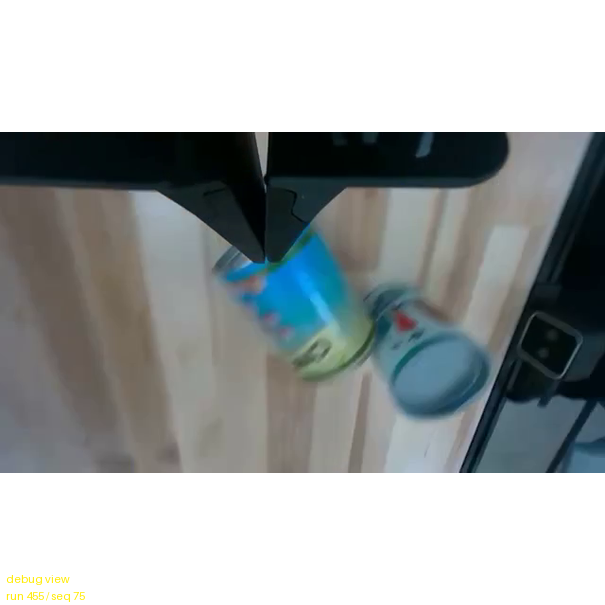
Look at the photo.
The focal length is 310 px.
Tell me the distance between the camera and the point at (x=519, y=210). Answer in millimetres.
236
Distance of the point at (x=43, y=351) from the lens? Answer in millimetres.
239
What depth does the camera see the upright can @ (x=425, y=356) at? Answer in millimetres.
188
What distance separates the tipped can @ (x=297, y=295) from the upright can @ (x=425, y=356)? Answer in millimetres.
87
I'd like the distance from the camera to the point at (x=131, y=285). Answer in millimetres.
225
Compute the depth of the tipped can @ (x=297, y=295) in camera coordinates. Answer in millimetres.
180
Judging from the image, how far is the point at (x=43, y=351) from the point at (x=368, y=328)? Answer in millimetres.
249
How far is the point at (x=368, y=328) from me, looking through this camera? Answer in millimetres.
207
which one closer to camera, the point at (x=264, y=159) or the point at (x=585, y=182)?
point at (x=264, y=159)
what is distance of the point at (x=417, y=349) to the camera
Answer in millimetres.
185
